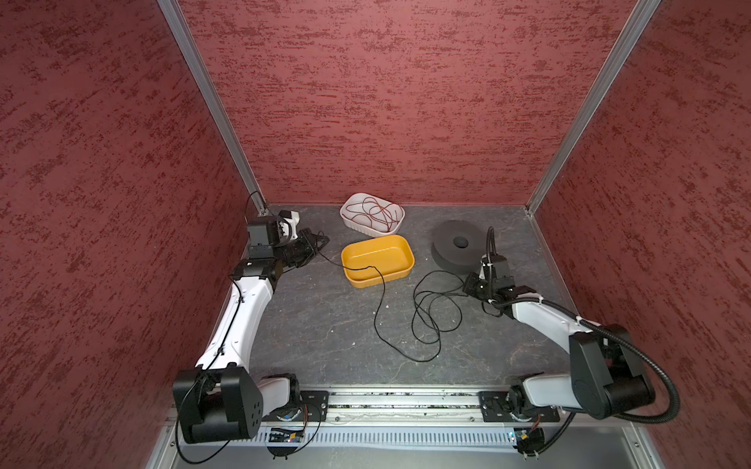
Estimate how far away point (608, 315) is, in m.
0.852
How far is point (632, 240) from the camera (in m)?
0.771
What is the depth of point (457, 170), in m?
1.121
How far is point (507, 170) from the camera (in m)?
1.122
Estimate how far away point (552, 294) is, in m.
0.987
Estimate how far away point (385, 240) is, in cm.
105.4
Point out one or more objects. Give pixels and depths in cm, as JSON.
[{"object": "black cable", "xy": [406, 358], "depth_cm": 83.7}, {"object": "aluminium mounting rail", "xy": [356, 404], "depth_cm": 77.2}, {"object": "yellow plastic tray", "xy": [392, 256], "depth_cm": 106.8}]
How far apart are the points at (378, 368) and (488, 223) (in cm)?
72.3
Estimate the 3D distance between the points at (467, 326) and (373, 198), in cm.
61.2
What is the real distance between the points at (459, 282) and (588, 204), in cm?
49.5
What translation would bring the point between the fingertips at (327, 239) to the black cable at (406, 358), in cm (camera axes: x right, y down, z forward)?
22.6, 35.2, 3.6
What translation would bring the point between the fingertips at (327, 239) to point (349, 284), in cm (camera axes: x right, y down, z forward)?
3.9, 16.3, 18.7
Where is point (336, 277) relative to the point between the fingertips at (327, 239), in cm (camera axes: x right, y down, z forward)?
-1.2, 14.2, 22.0
